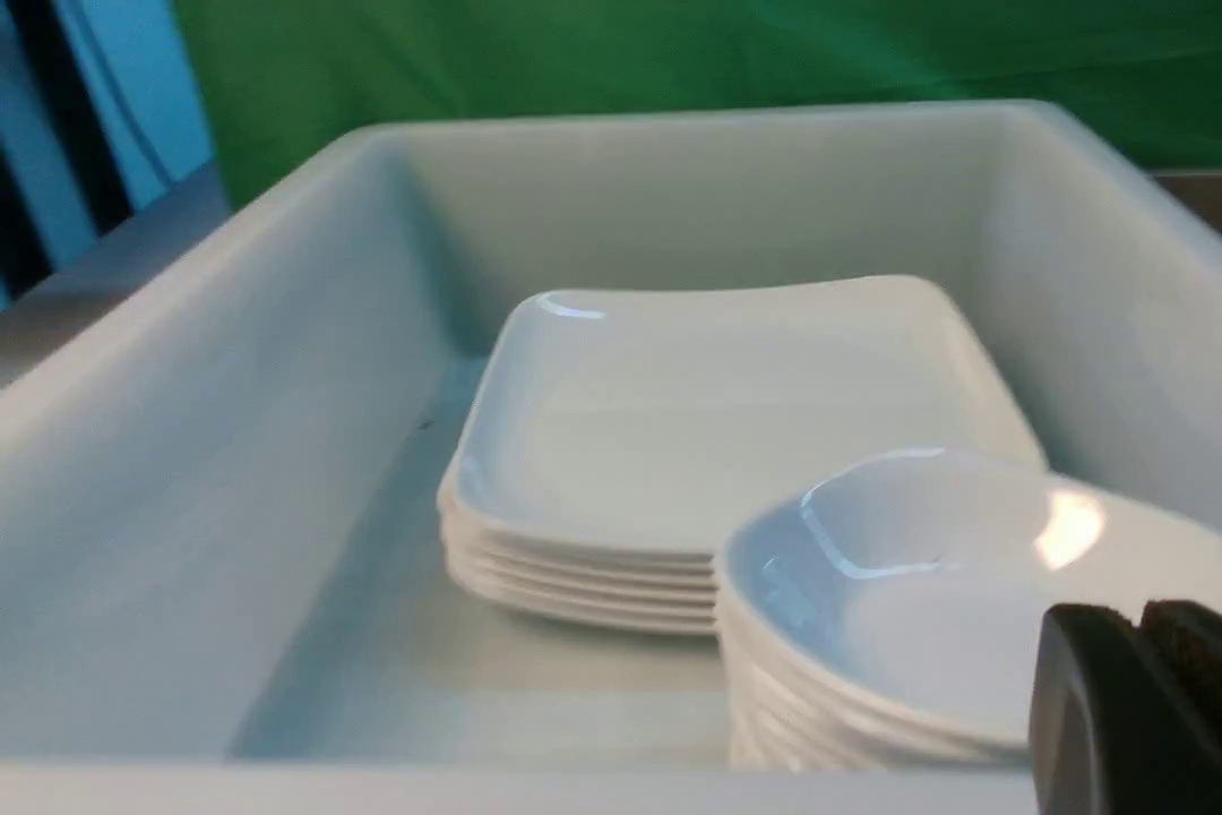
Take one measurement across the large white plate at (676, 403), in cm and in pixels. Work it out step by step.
Real span ≈ 23.6 cm
Opposite edges: (464, 431), (1015, 406)
Span in pixels = √((1015 − 464)² + (431 − 406)²) = 552 px
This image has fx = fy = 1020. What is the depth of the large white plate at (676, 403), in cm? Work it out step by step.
Distance from the camera = focal length × real span / span in pixels = 1020 × 23.6 / 552 = 43.6 cm
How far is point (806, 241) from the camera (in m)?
0.607
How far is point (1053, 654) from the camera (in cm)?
11.1
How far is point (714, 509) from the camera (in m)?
0.405
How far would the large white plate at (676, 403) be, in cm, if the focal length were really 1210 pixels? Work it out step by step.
Distance from the camera = focal length × real span / span in pixels = 1210 × 23.6 / 552 = 51.7 cm
